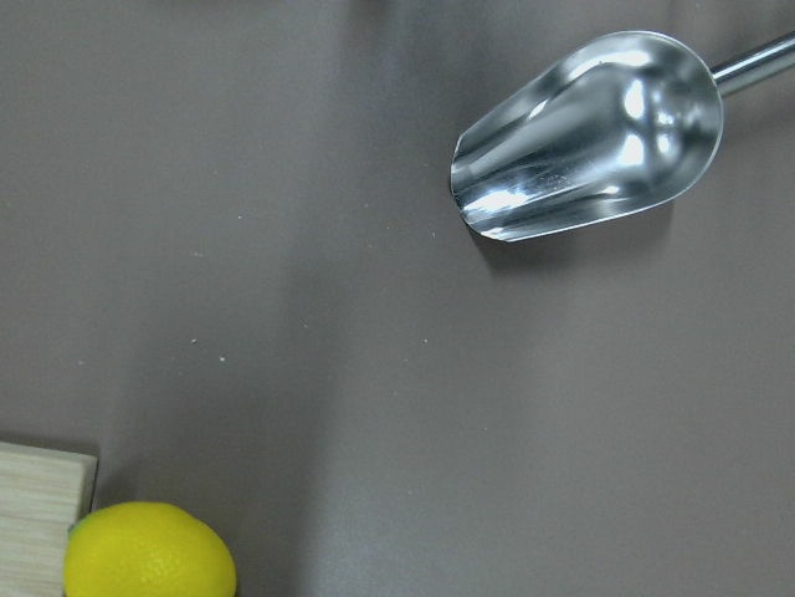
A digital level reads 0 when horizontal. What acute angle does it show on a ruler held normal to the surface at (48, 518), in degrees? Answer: 89
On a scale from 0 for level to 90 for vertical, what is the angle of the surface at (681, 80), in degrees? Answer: 31
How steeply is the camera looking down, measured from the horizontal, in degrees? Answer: 85
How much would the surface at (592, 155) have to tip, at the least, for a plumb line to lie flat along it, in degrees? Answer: 83
